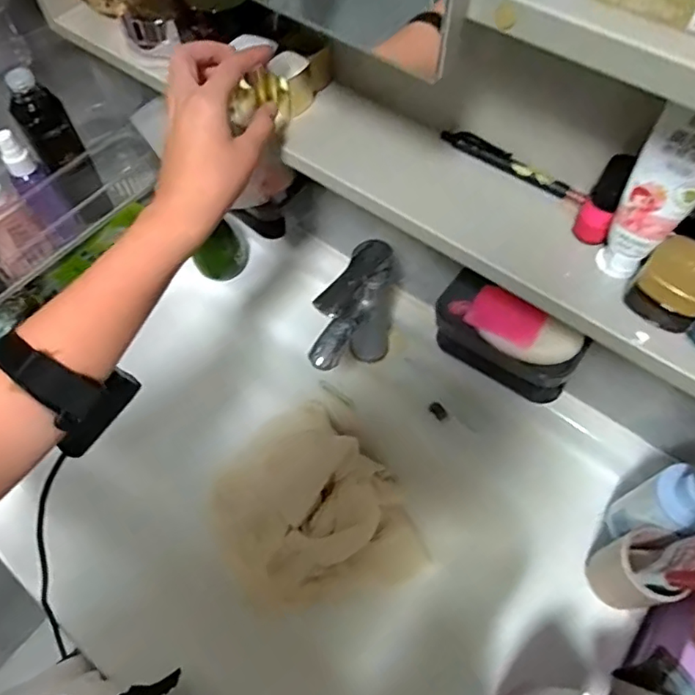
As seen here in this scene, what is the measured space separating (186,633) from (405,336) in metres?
0.429

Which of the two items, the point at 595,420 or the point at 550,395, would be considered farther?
the point at 595,420

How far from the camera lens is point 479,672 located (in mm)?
540

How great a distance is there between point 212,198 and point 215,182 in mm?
11

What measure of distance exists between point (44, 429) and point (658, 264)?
39.2 cm

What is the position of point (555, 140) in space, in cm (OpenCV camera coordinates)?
(15.4, -15.3, 40.8)

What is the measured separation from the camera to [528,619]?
554mm

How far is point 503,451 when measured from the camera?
65.0 centimetres

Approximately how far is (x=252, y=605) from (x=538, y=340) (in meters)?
0.453

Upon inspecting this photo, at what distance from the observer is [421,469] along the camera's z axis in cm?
67.9

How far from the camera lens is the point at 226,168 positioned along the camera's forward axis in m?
0.375

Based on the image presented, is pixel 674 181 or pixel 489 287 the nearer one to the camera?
pixel 674 181

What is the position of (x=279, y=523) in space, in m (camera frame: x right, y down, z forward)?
(-0.082, 0.212, 0.663)

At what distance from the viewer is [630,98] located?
375 mm

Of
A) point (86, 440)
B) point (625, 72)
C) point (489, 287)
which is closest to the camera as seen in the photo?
point (625, 72)

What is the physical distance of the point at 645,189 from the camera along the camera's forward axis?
1.045 feet

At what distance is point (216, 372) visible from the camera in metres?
0.794

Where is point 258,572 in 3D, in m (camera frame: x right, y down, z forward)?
(-0.106, 0.268, 0.657)

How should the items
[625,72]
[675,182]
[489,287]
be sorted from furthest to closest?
[489,287] → [675,182] → [625,72]

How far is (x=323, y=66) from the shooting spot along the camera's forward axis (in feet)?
1.487

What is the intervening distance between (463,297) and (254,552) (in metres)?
0.393

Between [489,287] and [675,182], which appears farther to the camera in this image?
[489,287]

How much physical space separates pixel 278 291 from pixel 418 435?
0.259 m
